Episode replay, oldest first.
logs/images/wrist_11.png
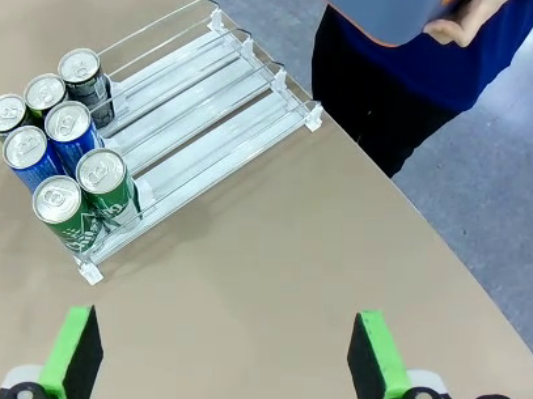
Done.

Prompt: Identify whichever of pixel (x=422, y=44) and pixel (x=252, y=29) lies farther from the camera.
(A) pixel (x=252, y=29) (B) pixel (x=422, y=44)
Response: A

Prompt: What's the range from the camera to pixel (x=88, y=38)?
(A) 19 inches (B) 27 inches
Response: B

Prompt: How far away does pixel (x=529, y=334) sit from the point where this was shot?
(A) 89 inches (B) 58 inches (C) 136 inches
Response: B

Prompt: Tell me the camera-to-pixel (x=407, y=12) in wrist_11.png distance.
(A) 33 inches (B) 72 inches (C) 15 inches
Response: C

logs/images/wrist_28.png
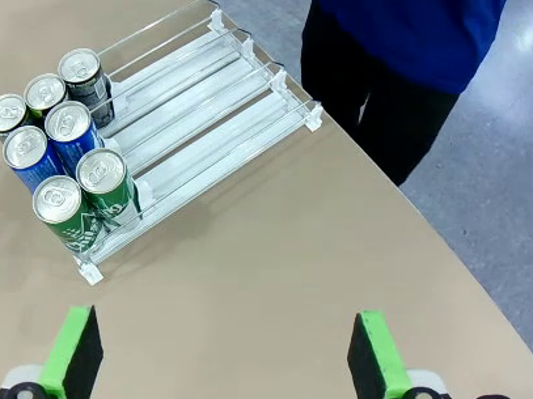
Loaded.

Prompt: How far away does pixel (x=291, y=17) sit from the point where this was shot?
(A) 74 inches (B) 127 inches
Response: A

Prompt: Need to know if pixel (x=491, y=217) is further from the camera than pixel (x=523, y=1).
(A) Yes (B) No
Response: B

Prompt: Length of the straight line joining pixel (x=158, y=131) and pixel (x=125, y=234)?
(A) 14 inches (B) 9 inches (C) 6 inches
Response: C

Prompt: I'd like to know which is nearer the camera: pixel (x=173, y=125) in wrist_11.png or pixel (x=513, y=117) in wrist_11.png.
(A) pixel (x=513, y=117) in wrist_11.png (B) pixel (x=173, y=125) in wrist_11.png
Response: B

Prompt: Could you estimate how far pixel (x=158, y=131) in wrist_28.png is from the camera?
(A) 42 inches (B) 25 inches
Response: B

